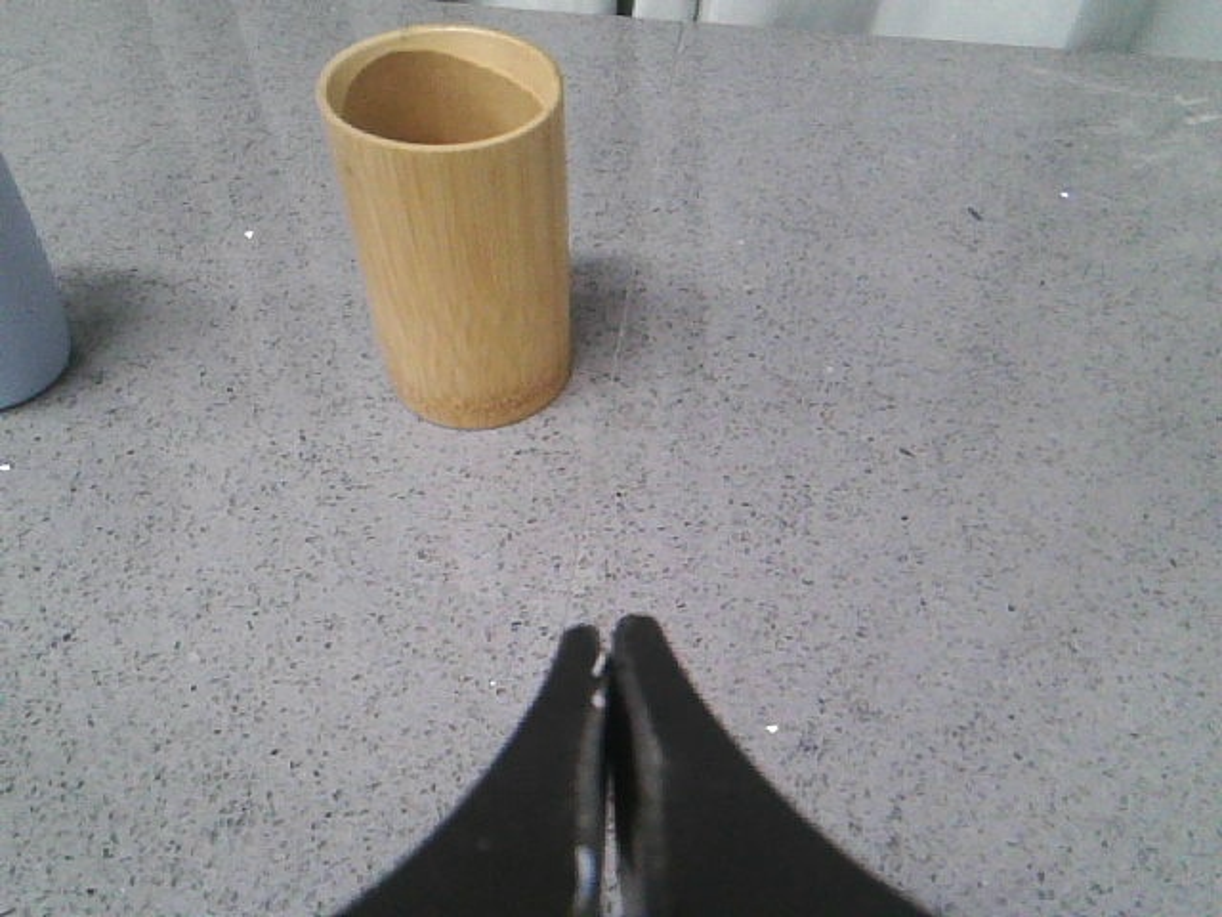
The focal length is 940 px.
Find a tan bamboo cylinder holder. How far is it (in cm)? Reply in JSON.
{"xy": [443, 115], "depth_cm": 35.1}
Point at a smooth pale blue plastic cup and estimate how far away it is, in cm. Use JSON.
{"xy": [35, 342], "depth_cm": 37.4}
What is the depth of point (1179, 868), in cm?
27.3
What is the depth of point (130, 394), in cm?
39.1
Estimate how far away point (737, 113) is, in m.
0.547
